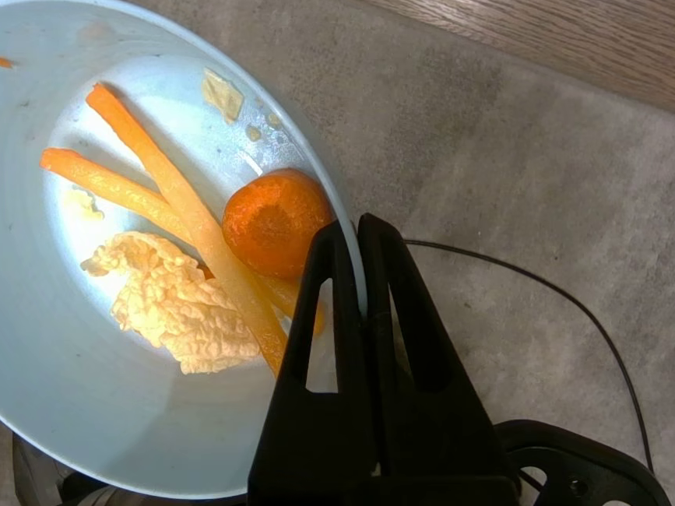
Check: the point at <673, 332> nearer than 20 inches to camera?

Nope

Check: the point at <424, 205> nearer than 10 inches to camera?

Nope

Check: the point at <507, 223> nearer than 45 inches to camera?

Yep

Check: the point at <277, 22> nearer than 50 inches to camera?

Yep

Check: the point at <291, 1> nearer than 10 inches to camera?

Nope

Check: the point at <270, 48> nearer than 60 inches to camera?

Yep

